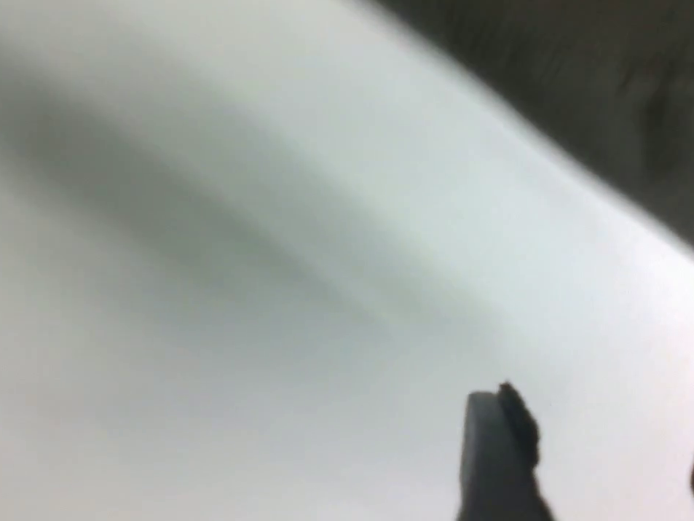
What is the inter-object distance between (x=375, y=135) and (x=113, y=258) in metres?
0.075

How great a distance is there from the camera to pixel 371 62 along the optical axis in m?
0.167

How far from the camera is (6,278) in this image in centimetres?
16.6

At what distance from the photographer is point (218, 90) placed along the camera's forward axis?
0.160 meters

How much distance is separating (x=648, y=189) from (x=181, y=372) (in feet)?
0.500

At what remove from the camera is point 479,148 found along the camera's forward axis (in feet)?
0.604

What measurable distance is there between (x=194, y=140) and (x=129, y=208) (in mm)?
24

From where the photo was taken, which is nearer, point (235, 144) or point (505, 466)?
point (505, 466)

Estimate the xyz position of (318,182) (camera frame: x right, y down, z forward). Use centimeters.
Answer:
(-0.8, -2.1, 17.6)

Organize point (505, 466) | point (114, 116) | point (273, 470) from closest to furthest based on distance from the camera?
point (505, 466) < point (114, 116) < point (273, 470)

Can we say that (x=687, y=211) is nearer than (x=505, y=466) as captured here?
No

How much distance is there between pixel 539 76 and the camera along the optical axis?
180 mm

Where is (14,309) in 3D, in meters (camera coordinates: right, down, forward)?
(-0.085, 0.013, 0.170)

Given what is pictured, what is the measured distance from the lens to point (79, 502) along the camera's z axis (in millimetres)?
203

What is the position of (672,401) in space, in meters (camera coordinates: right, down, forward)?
(0.125, 0.054, 0.254)

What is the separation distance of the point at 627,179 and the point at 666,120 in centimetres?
2.0

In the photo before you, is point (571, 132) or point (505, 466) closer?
point (505, 466)

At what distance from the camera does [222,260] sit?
179 millimetres

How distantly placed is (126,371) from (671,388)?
197 mm

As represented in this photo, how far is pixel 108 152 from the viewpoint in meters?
0.159

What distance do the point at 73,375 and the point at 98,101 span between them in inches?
3.01

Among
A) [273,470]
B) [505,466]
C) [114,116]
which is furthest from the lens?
[273,470]

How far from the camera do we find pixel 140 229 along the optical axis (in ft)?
0.555
